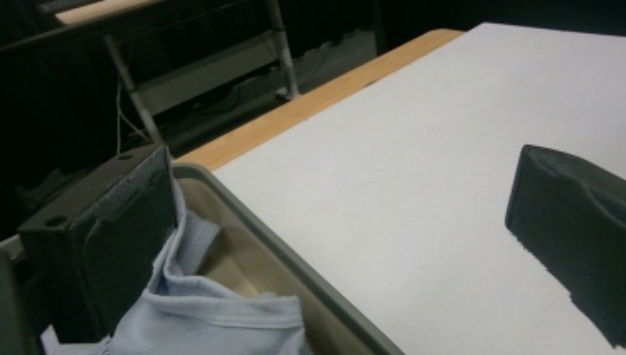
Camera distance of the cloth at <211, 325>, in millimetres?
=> 181 mm
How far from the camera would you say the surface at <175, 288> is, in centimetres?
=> 22.4 cm
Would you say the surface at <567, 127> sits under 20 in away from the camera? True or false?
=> true
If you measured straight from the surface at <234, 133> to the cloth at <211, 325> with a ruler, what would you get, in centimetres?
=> 36.7 cm
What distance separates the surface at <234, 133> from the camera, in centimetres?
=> 51.7 cm
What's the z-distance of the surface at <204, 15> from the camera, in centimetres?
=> 167.9 cm
